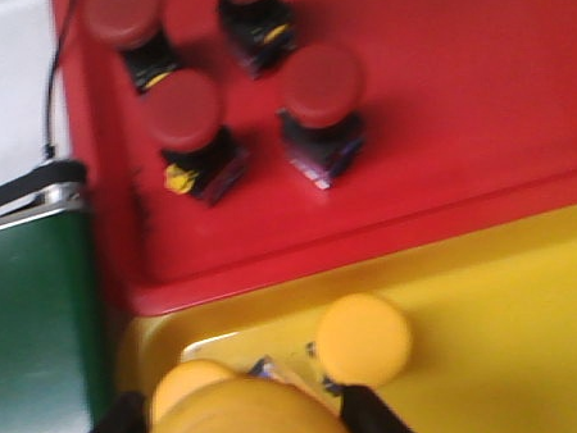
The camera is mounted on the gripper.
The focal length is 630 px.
Input: Can I get the width of the red button located at (322, 78)? A rough figure will do.
Output: 35 mm
Input: what depth is the red button located at (322, 78) at
A rough figure will do.
Output: 279 mm
